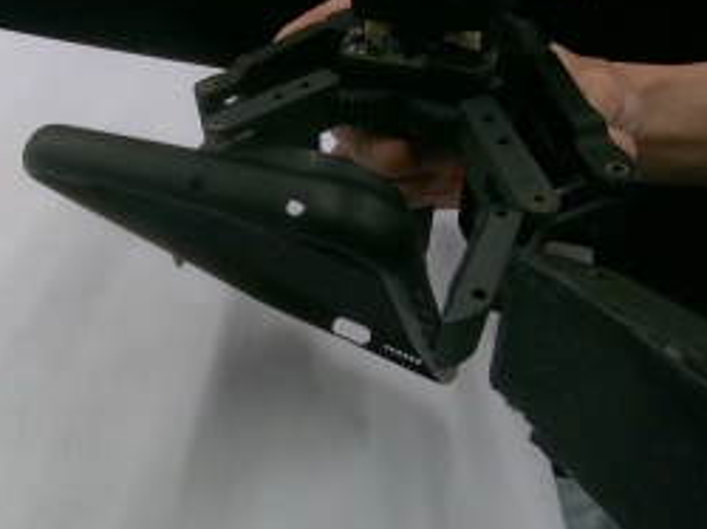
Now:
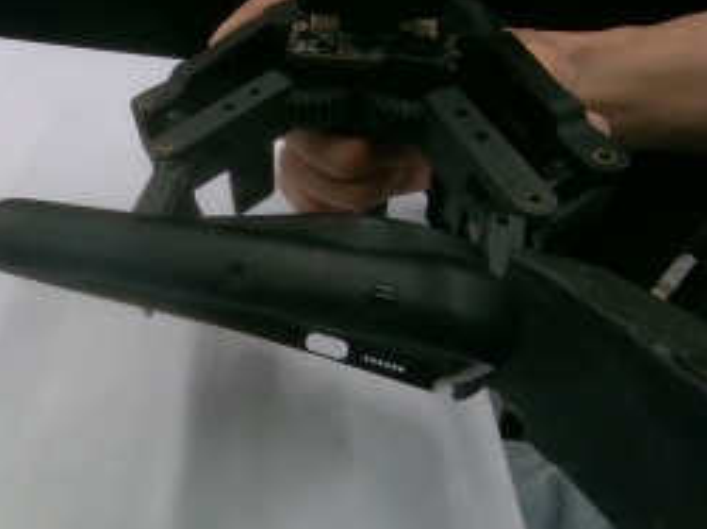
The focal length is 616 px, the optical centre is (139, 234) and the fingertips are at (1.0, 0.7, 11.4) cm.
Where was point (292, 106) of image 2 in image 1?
[337, 102]
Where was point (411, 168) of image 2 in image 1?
[454, 177]
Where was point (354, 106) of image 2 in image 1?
[396, 107]
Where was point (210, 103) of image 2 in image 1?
[262, 91]
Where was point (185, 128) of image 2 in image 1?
[236, 111]
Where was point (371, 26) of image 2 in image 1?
[419, 35]
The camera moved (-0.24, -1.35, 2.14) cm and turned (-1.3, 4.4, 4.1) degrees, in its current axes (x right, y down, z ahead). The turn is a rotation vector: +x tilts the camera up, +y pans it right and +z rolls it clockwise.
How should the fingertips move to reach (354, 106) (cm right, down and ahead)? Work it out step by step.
Same point in image 1: (396, 107)
Lens distortion: small
With the camera's turn undone = (396, 107) rotated by (1.3, -4.4, -4.1) degrees = (333, 80)
Shift in y = 80 - 106 = -26 px
Pixels from centre = 80 - 234 = -154 px
Depth = (focal length * move down - pixels from centre * move ahead) / shift = (616 * (-1.35) - (-154) * 2.14) / (-26) = (-831.6 - (-329.56)) / (-26) = -502.04 / (-26) = 19.3 cm
Right of the camera = (x - centre x) * depth / focal length = (354 - 139) * 19.3 / 616 = 6.7 cm
Down from the camera = (y - centre y) * depth / focal length = (106 - 234) * 19.3 / 616 = -4.0 cm
From the fingertips = (right, down, depth) - fingertips = (6.7, -4.0, 19.3) - (1.0, 0.7, 11.4) = (5.7, -4.7, 7.9) cm
Would the fingertips close on that exact spot? no
